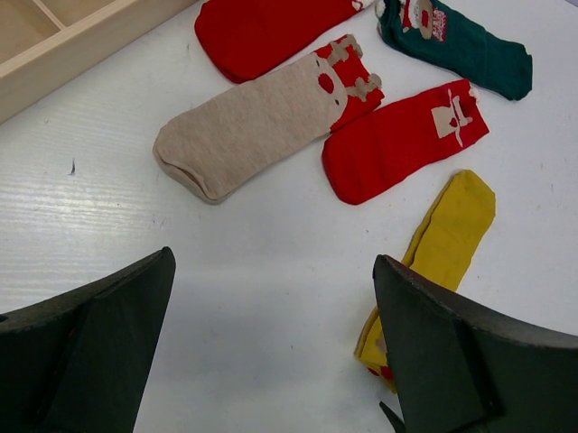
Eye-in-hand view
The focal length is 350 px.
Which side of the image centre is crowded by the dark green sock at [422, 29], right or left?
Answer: Right.
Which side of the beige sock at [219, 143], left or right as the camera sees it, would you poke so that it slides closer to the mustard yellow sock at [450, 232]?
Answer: Left.
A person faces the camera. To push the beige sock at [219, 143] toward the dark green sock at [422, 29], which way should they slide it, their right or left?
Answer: Left.
